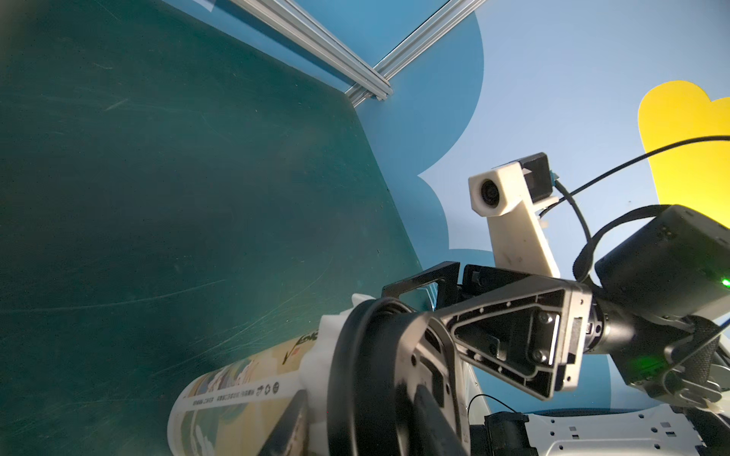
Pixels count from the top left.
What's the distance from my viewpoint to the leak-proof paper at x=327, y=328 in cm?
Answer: 10.5 cm.
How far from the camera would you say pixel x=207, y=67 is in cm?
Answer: 26.8 cm.
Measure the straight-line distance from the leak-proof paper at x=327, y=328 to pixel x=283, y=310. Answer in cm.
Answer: 16.9 cm.
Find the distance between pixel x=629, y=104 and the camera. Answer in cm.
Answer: 45.1 cm.
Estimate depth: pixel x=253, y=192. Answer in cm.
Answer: 26.8 cm.
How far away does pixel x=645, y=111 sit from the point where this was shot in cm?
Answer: 44.6 cm.
